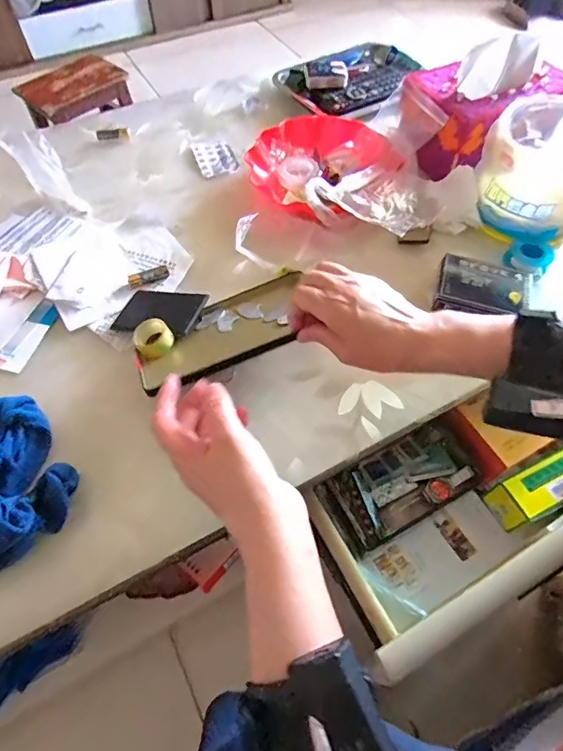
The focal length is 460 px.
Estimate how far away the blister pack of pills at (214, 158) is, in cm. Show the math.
Edge pixels: (195, 161), (238, 161)
Actual size ~ 6.4 cm
Size in the image = 238 - 195 = 43 px
Depth = focal length * actual size / size in the image = 460 * 6.4 / 43 = 68.5 cm
